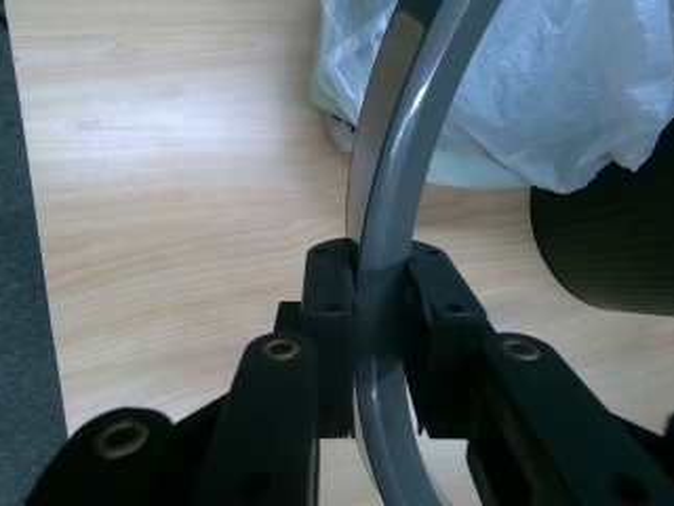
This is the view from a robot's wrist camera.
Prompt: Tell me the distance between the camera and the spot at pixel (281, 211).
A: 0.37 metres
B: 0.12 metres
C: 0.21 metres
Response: A

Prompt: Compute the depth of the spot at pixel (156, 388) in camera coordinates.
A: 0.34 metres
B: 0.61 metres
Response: A

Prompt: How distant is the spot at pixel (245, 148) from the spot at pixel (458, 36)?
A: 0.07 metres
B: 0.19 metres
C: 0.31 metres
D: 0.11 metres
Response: C

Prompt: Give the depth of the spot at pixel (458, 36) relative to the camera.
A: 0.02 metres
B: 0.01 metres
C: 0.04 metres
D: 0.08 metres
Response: D

